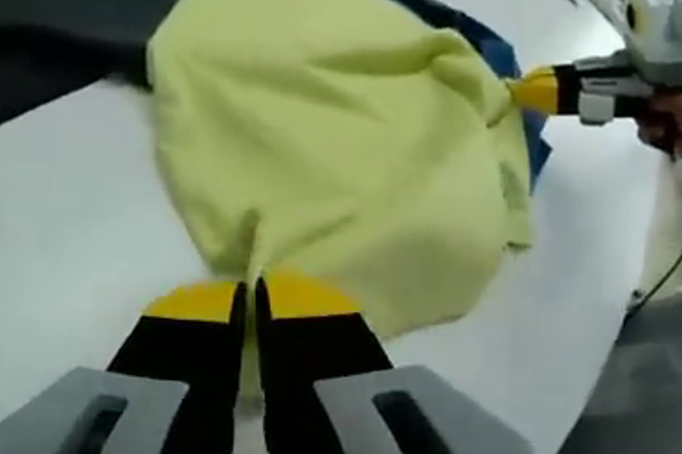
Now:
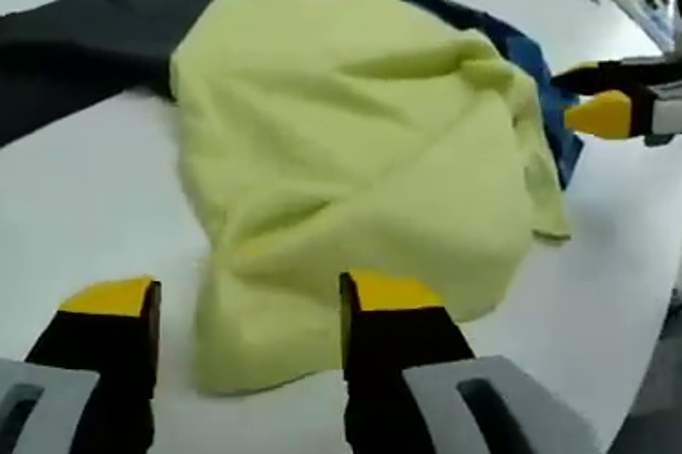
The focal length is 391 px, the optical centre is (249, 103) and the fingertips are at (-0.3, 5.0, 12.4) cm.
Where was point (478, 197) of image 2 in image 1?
[448, 201]
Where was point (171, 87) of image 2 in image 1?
[148, 75]
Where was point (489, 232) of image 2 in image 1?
[459, 239]
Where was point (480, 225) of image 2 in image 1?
[450, 230]
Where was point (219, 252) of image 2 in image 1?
[200, 247]
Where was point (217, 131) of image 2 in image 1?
[192, 120]
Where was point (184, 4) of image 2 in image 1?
out of view
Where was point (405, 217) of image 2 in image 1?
[378, 220]
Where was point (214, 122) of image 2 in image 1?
[189, 111]
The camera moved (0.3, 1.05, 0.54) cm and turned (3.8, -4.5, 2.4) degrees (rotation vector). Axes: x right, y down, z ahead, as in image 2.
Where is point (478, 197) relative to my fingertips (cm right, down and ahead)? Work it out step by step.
Match in image 1: (448, 201)
Lens distortion: too large to triangulate
Estimated depth ≈ 16.9 cm
Right of the camera ≈ 11.6 cm
Down from the camera ≈ 4.7 cm
From the fingertips = (right, down, depth) − fingertips = (11.6, 4.7, 16.9) − (-0.3, 5.0, 12.4) = (11.9, -0.3, 4.5) cm
Between the fingers? no
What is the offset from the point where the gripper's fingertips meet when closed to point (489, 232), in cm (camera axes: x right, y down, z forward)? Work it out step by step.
Match in image 1: (459, 239)
Lens distortion: too large to triangulate
Estimated depth ≈ 15.7 cm
Right of the camera ≈ 11.8 cm
Down from the camera ≈ 6.3 cm
From the fingertips = (right, down, depth) − fingertips = (11.8, 6.3, 15.7) − (-0.3, 5.0, 12.4) = (12.1, 1.3, 3.3) cm
Between the fingers? no
